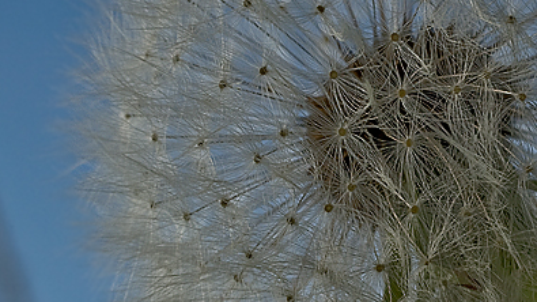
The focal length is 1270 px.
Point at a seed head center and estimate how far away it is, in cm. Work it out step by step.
Location: (411, 123)
Edge pixels: (316, 169), (509, 74)
Size in the image = √((509 − 316)² + (169 − 74)²) = 215 px
True size ≈ 1.4 cm
Distance = focal length × true size / size in the image = 1270 × 1.4 / 215 = 8.3 cm
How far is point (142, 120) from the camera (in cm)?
9.0
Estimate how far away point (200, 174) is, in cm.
8.6
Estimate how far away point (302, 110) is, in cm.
8.3
